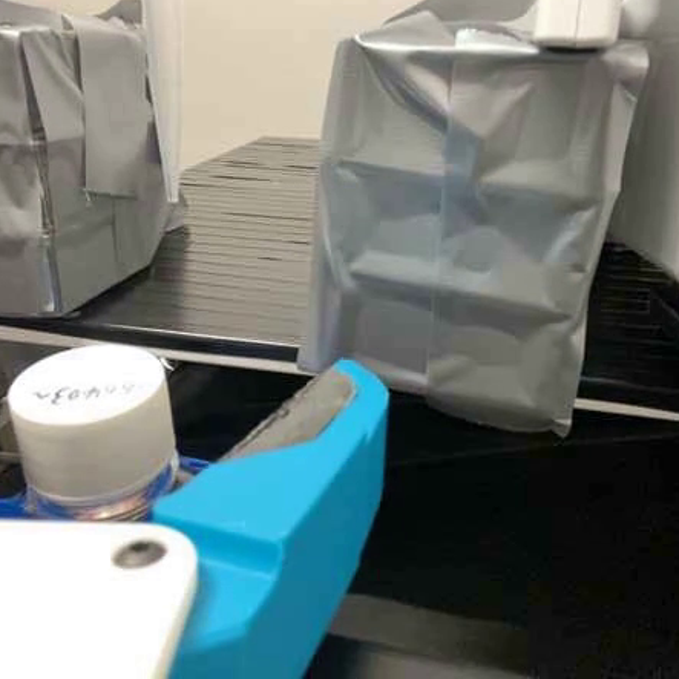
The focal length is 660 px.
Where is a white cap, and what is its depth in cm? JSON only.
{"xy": [91, 411], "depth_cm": 16.9}
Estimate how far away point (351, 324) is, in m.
0.224
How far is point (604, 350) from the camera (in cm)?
26.2
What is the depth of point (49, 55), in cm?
25.7
